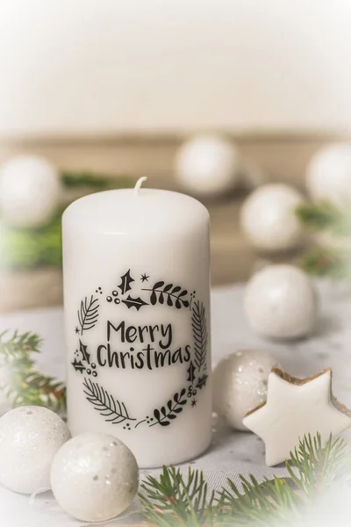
Along the camera's viewing axis, the white pillar candle at (139, 321) is 605 millimetres out.
Along the camera's viewing axis, the white glitter bauble at (94, 477) is 561 millimetres out.
Along the camera's viewing axis, point (200, 367) is 626 millimetres out.
Along the camera's viewing axis, point (103, 280) is 603 millimetres out.
Along the camera's viewing axis, point (200, 333) is 620 millimetres out.
Along the camera's viewing axis, point (74, 399) is 629 millimetres out.
The white glitter bauble at (94, 477) lies at a distance from the white pillar candle at (139, 321) of about 81 millimetres.
The distance separating point (200, 333) and point (74, 399) is roughly 70 millimetres.
